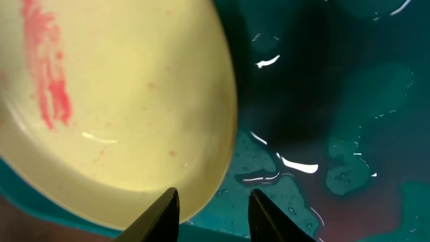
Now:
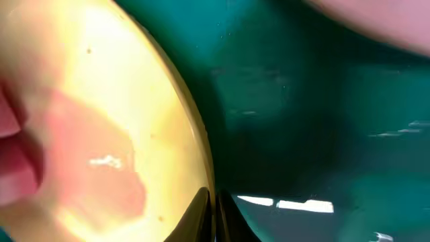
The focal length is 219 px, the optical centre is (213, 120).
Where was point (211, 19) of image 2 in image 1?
out of view
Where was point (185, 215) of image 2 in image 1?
on the gripper
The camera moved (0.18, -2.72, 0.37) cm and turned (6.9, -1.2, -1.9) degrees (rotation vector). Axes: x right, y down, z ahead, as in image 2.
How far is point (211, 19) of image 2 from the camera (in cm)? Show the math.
In image 1: out of view, so can't triangulate
Depth ≈ 8.5 cm
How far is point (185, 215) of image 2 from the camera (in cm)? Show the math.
In image 1: it moves with the camera, so can't triangulate
Depth ≈ 6.9 cm
